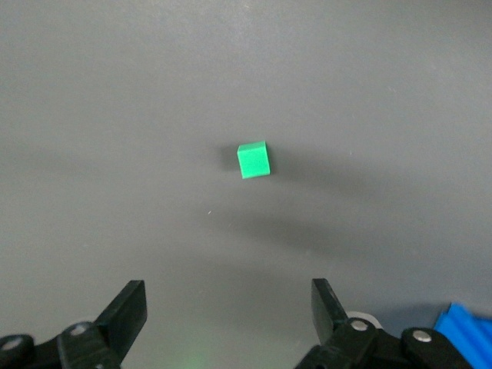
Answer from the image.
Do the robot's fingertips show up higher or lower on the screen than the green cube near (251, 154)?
lower
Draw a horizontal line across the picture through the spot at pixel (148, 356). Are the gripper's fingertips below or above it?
above
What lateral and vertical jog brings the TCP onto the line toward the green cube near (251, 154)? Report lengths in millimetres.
14 to the right, 86 up
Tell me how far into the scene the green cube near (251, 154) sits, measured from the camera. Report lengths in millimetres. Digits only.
369
